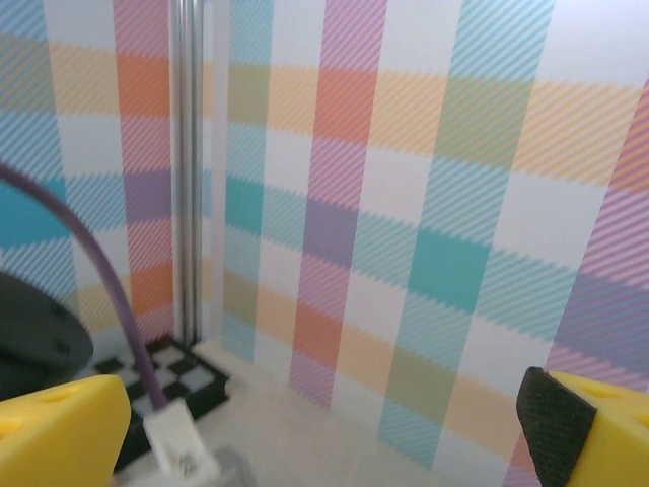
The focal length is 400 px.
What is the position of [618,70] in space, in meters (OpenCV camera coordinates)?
(0.267, -0.156, 0.353)

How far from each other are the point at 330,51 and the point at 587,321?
1.430 feet

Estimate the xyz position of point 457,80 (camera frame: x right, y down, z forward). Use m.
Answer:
(0.151, -0.179, 0.432)

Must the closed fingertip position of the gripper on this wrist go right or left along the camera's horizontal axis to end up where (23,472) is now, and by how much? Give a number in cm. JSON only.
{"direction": "left", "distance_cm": 4.8}

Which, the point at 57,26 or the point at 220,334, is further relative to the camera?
the point at 220,334

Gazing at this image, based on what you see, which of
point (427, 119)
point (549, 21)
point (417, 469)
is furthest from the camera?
point (417, 469)

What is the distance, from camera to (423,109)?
0.46 meters

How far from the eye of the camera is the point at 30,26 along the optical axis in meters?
0.48

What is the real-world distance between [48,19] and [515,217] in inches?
23.87

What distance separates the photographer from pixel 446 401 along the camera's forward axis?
527 mm

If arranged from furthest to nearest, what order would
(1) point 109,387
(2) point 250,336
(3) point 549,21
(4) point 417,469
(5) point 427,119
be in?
1. (2) point 250,336
2. (4) point 417,469
3. (5) point 427,119
4. (3) point 549,21
5. (1) point 109,387

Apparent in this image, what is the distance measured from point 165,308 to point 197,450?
641 millimetres

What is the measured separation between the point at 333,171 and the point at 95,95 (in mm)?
353

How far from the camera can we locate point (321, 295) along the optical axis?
61.3 centimetres

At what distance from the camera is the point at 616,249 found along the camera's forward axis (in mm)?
383

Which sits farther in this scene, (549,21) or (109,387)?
(549,21)

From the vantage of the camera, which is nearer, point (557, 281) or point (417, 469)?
point (557, 281)

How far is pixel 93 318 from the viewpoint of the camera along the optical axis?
0.65m

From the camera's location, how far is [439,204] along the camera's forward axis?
474mm

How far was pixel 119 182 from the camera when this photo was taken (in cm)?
62.3

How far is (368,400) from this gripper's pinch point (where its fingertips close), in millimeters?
554

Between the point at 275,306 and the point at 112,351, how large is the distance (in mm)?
300

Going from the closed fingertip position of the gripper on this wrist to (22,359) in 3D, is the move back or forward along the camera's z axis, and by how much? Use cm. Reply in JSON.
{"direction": "forward", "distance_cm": 3.5}

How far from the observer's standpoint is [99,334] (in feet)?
2.20

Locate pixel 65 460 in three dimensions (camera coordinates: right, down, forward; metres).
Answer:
(-0.046, 0.039, 0.072)

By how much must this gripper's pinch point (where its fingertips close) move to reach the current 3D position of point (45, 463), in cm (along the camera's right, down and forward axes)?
(-4.8, 0.2, -2.6)

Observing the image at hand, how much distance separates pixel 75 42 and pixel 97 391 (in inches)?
23.55
